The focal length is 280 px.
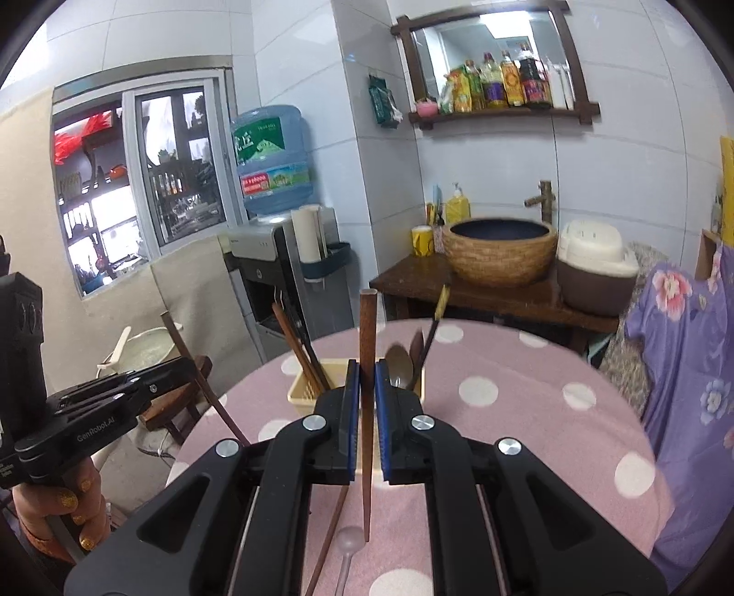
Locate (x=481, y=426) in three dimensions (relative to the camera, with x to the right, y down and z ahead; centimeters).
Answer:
(17.3, 19.4, 36.3)

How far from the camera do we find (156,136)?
733mm

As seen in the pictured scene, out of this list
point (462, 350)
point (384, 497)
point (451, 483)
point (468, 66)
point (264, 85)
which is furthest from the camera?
point (264, 85)

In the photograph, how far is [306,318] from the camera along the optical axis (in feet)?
3.23

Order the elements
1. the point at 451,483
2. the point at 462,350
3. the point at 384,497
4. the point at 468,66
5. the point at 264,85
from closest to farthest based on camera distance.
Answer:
the point at 451,483 < the point at 384,497 < the point at 462,350 < the point at 468,66 < the point at 264,85

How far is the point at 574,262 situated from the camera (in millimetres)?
513

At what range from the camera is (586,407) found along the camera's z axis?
0.32 m

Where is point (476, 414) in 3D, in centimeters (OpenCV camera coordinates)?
(17.3, 18.3, 38.8)

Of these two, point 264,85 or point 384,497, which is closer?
point 384,497

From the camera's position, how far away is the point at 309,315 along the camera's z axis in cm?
99.1

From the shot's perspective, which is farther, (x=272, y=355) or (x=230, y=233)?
(x=272, y=355)

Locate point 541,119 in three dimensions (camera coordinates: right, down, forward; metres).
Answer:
(0.641, -0.646, 0.725)

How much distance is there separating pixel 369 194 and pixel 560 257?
2.047 feet

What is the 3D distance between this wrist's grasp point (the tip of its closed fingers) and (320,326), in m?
0.94

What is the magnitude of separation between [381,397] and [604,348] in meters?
0.77

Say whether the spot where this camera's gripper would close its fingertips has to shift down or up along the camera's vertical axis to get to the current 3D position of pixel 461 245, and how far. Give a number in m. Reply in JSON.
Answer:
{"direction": "up", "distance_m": 0.178}

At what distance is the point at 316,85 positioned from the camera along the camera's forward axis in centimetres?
78.5

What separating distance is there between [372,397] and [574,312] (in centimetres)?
67.9

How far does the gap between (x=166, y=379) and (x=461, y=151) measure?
117.7cm

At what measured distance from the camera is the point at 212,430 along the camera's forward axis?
0.42 m

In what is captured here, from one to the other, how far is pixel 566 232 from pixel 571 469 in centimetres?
55.8

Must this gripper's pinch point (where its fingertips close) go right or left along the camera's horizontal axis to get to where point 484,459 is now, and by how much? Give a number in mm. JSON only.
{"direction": "right", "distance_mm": 31}

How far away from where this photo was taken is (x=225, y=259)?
1.02 meters

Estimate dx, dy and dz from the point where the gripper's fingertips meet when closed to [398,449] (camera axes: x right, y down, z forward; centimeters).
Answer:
(0.8, 0.5, -6.1)

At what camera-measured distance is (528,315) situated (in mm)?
645

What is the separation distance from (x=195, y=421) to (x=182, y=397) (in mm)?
111

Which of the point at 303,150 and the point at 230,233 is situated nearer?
the point at 303,150
